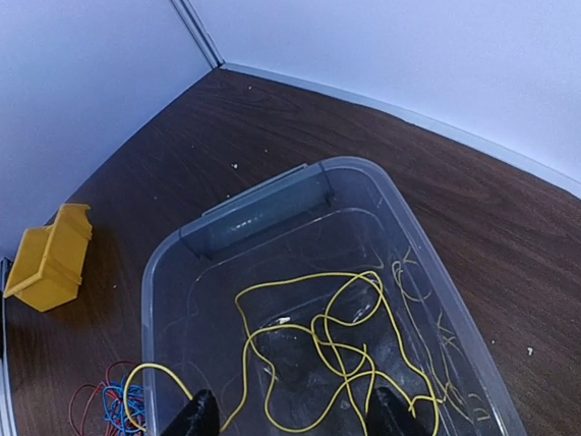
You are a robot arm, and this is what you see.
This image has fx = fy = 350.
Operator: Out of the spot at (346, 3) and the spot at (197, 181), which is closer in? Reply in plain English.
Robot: The spot at (346, 3) is closest.
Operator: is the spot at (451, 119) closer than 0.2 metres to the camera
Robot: no
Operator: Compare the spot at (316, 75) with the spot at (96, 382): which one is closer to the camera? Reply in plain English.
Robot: That's the spot at (96, 382).
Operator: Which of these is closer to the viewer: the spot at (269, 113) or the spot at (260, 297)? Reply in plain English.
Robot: It looks like the spot at (260, 297) is nearer.
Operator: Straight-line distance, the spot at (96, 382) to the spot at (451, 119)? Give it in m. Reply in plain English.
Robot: About 0.537 metres apart.
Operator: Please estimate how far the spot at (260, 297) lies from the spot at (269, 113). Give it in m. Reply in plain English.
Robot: Around 0.335 metres, point to point.
